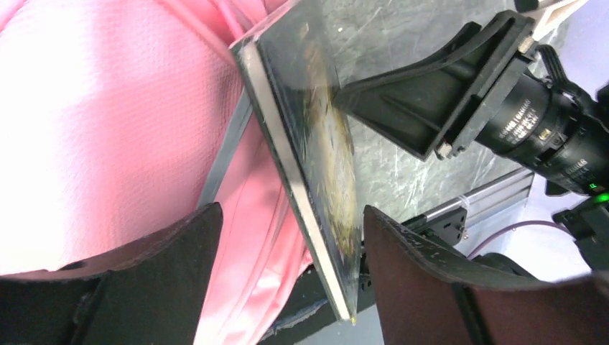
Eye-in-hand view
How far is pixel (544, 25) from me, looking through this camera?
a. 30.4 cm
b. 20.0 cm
b
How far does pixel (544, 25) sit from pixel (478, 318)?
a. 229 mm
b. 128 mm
a
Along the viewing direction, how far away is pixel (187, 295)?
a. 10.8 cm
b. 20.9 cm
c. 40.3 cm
a
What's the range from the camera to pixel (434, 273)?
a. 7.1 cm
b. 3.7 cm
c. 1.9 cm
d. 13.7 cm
a
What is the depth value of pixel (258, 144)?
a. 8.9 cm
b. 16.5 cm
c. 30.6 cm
b
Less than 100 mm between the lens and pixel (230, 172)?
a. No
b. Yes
a
